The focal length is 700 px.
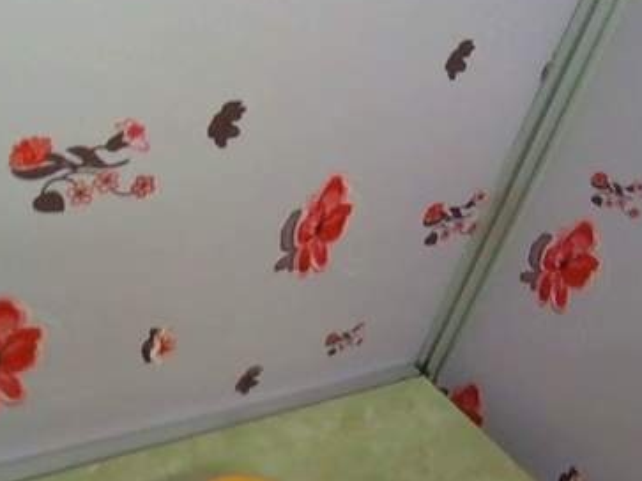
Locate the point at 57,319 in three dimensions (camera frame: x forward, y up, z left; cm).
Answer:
(58.4, -6.8, 22.6)

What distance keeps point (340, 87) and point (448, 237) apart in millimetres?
305

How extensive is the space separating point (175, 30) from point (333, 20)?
14.8cm

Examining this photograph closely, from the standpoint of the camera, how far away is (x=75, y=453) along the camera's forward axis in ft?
2.137

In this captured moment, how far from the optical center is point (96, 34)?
0.488 meters

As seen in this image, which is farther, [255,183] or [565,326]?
[565,326]

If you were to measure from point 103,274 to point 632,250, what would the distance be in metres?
0.568

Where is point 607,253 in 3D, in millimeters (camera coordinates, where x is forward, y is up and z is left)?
(807, -16, -327)

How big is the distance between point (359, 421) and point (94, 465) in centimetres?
31.4

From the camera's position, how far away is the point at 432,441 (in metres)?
0.818

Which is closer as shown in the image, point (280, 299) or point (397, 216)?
point (280, 299)

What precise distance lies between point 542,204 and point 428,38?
28.7 cm

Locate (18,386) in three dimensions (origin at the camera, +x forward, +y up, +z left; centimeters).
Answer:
(59.3, -12.8, 26.7)

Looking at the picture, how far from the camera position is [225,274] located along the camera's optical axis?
2.228 ft

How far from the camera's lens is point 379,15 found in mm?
632

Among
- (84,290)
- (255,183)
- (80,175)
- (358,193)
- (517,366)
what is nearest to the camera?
(80,175)

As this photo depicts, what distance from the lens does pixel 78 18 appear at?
1.560 feet

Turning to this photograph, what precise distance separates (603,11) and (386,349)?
0.473 m

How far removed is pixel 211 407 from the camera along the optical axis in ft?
2.514

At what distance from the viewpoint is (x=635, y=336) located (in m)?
0.787

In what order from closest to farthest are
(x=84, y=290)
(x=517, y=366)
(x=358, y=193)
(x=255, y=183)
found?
(x=84, y=290)
(x=255, y=183)
(x=358, y=193)
(x=517, y=366)

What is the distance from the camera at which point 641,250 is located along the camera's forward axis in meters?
0.778
